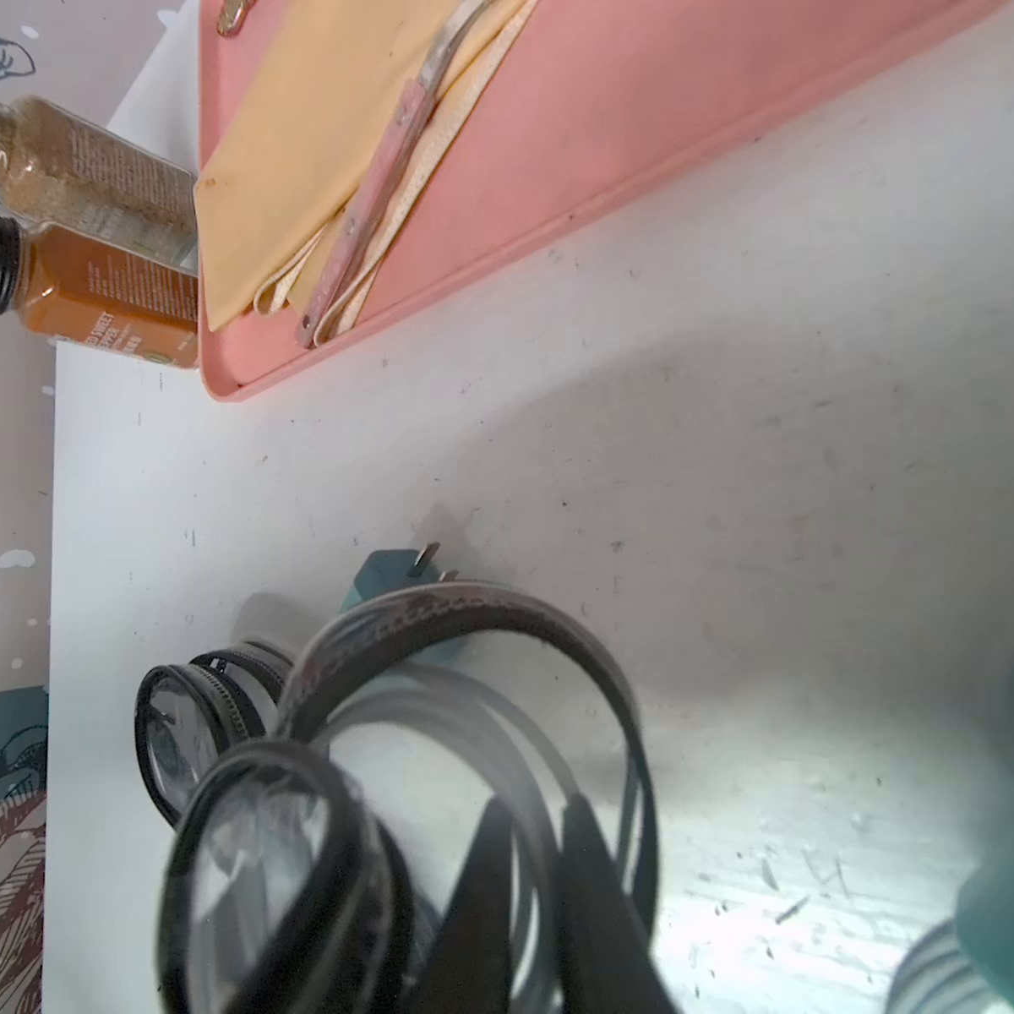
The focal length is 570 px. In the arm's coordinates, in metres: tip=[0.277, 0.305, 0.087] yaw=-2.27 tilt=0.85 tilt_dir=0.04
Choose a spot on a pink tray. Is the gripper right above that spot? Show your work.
Pink tray: pixel (631, 86)
Going straight down, the gripper lands at: (705, 730)
Gap right in the picture ≈ -0.015 m
Gap up in the picture ≈ 0.181 m
Picture right, in the arm's axes = (cos(yaw), sin(yaw)) = (cos(-2.27), sin(-2.27)) = (-0.644, -0.765)
Picture up, in the arm's axes = (-sin(yaw), cos(yaw)) = (0.765, -0.644)
Move = gap right × picture right + gap up × picture up = -0.015 × (-0.644, -0.765) + 0.181 × (0.765, -0.644) = (0.148, -0.105) m
Target = tip + move = (0.277, 0.305) + (0.148, -0.105) = (0.425, 0.200) m
Length of the move = √(0.148² + (-0.105)²) = 0.181 m
Lined up (within 0.02 m)? 0.181 ≥ 0.02, so no
